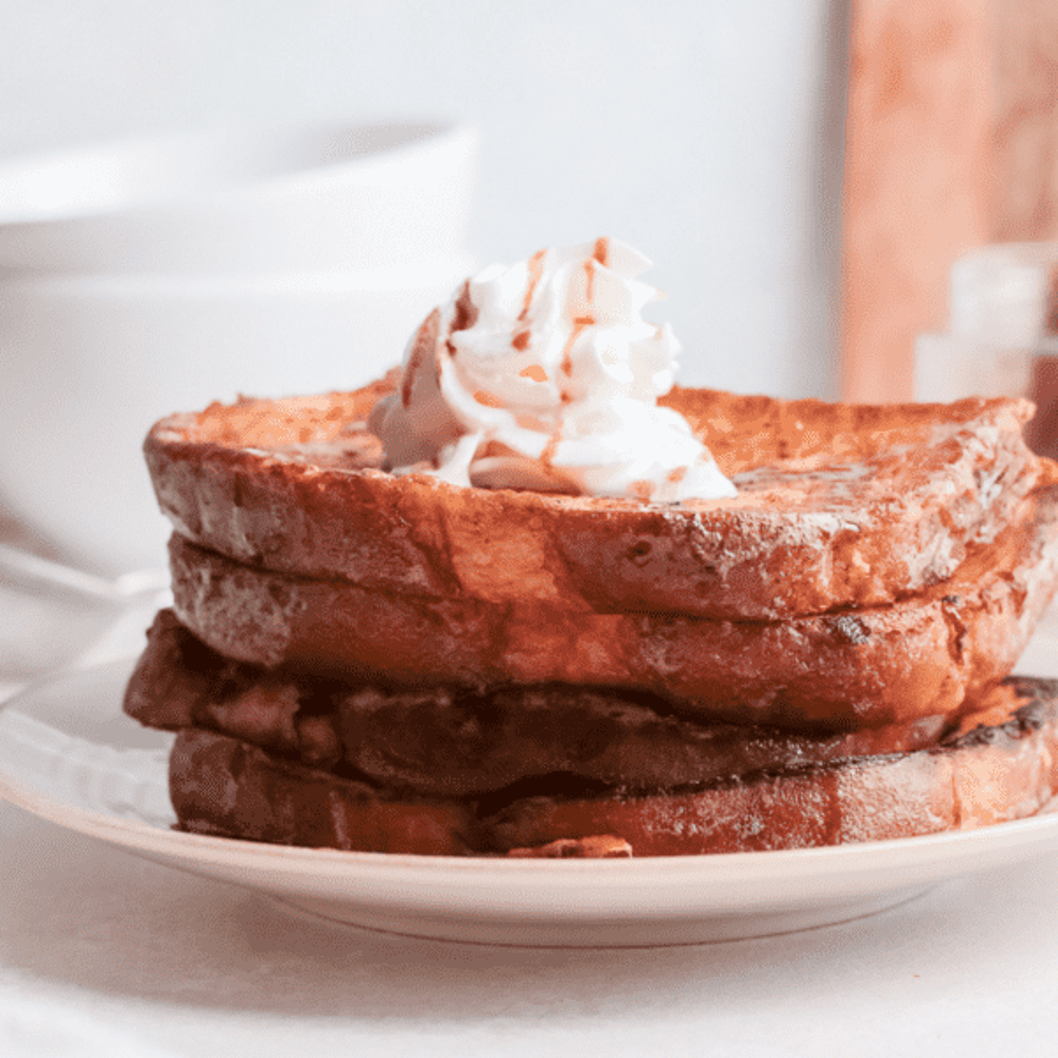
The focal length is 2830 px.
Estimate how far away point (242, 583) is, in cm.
42.1
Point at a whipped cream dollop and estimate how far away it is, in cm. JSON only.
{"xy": [550, 386], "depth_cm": 43.8}
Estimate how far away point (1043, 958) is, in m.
0.40
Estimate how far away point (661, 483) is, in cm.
43.3
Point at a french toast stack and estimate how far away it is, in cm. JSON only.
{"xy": [609, 638], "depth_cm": 40.1}
